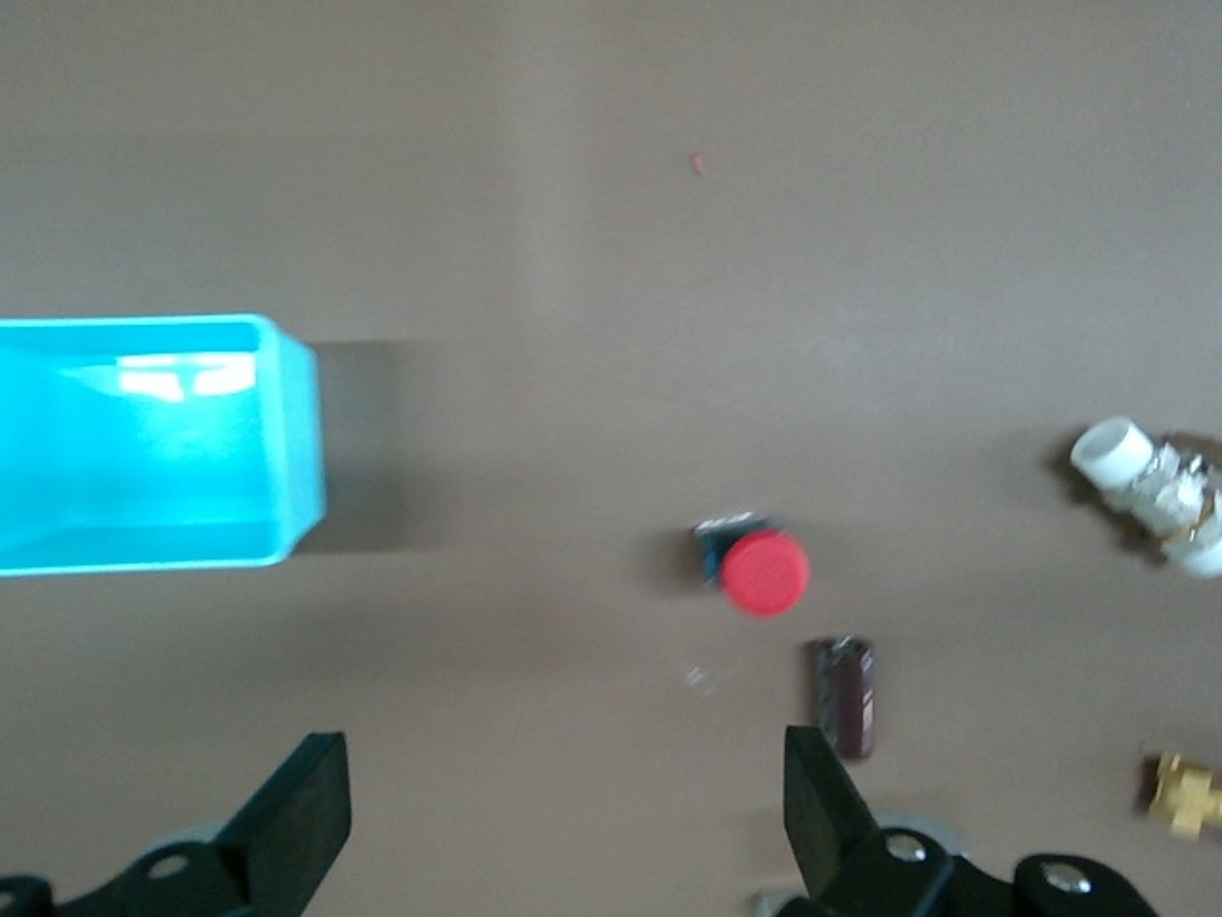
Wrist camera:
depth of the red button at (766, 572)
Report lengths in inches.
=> The depth is 12.9 in.
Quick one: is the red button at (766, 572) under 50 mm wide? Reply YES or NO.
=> YES.
